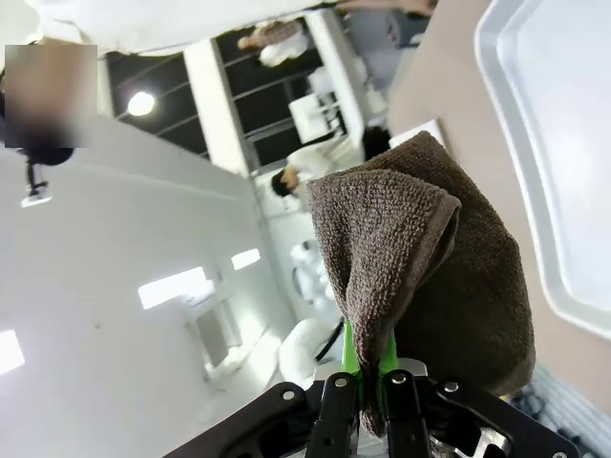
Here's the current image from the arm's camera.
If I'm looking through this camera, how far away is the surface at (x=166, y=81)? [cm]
530.8 cm from the camera.
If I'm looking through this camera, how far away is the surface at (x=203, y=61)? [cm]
535.8 cm from the camera.
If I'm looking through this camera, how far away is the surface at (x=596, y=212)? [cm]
25.2 cm from the camera.
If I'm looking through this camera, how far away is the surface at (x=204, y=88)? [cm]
541.3 cm from the camera.
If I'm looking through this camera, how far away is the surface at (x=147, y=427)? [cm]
185.3 cm from the camera.
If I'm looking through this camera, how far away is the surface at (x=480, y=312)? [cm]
13.4 cm from the camera.
